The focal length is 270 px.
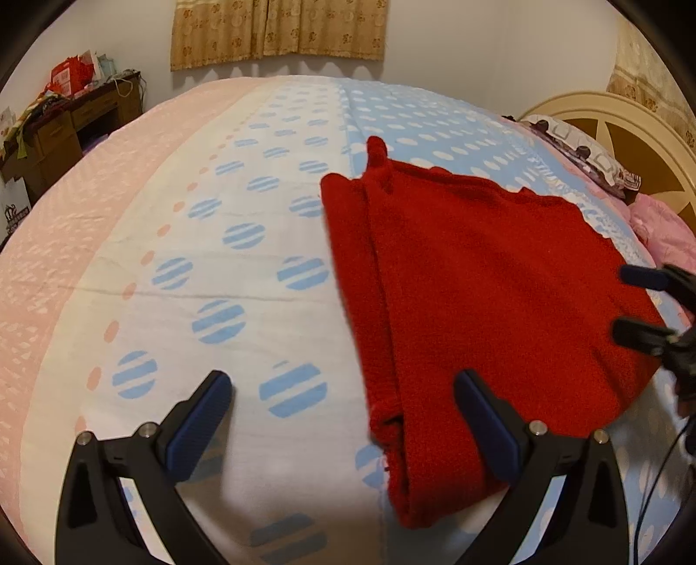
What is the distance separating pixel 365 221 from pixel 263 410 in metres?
0.120

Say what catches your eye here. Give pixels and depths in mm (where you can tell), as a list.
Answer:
- cream headboard (630, 131)
- pink band (65, 244)
- red knitted garment (478, 283): 144 mm

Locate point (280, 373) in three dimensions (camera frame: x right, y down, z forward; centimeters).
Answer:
(-2.8, 3.6, 11.7)

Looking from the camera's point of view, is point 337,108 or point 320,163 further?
point 337,108

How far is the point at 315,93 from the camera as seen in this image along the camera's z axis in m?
0.478

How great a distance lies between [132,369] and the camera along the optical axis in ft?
0.338

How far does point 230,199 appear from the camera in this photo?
0.654ft

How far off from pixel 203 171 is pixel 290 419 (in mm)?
249

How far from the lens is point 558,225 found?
0.721 ft

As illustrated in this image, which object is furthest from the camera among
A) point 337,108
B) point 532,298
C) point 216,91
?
point 216,91

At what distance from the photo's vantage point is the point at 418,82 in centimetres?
142.0

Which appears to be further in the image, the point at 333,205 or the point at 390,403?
the point at 333,205

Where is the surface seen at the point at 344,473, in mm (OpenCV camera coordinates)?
(2, 72, 91)

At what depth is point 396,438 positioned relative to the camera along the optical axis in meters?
0.096

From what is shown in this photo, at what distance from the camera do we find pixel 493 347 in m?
0.115

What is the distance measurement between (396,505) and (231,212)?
213 millimetres

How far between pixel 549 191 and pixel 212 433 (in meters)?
0.522

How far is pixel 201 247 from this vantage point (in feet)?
0.533
